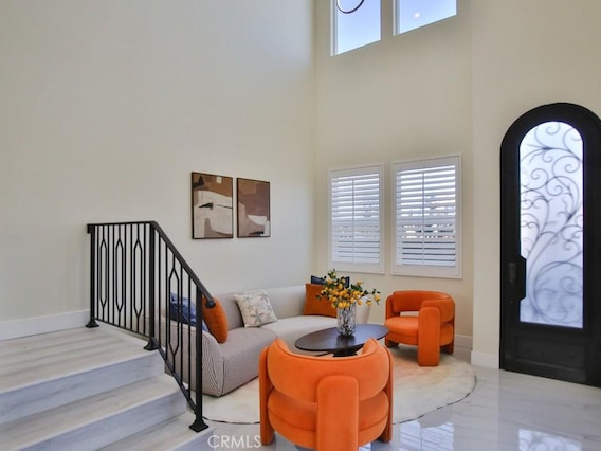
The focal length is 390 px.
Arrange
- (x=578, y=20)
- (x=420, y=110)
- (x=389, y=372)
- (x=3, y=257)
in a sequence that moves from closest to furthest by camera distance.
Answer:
(x=389, y=372)
(x=3, y=257)
(x=578, y=20)
(x=420, y=110)

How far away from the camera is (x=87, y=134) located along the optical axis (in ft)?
12.2

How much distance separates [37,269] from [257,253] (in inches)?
108

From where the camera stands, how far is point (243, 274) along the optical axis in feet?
17.5

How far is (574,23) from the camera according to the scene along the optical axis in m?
3.96

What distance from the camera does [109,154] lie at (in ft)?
12.8

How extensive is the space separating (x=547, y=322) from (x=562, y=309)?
20 cm

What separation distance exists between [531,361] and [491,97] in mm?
2960

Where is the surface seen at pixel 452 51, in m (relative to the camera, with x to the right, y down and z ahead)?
(2.09, -2.39, 5.31)

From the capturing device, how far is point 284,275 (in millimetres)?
5970

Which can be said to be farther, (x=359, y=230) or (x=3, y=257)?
(x=359, y=230)

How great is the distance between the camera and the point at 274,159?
583 centimetres

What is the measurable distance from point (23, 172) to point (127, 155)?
959 mm

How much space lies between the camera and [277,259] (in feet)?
19.3

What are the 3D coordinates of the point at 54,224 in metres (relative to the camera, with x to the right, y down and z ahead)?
(-2.21, 0.00, 3.49)

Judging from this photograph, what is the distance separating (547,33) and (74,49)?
4.79 metres

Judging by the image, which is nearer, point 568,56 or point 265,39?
point 568,56

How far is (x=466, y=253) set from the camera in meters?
5.16

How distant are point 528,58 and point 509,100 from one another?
451 millimetres

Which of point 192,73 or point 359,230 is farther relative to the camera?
point 359,230

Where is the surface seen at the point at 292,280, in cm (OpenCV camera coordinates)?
(-13, 86, 613)

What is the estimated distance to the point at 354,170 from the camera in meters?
6.18

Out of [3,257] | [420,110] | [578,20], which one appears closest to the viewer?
[3,257]
